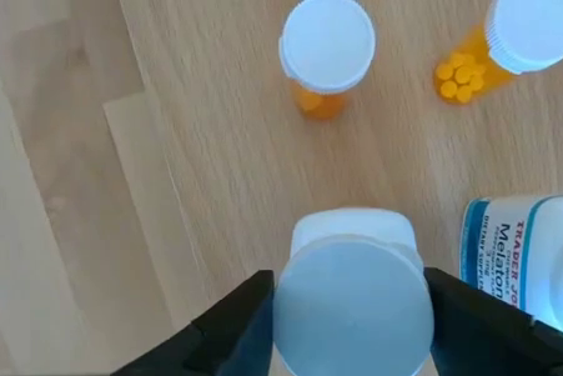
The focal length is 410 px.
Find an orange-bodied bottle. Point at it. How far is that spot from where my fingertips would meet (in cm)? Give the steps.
Where the fingertips would meet: at (347, 292), depth ≈ 10.9 cm
Orange-bodied bottle: at (327, 41), depth ≈ 10.4 cm
Forward = object depth - fingertip depth = 10.4 - 10.9 = -0.5 cm
Right of the fingertips ≈ -0.5 cm
Down from the fingertips ≈ -6.5 cm
Straight-line distance = √(forward² + right² + down²) = √((-0.5)² + (-0.5)² + (-6.5)²) = 6.5 cm
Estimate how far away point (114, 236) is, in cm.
21.3
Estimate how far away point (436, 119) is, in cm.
16.6
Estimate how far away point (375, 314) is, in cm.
8.5
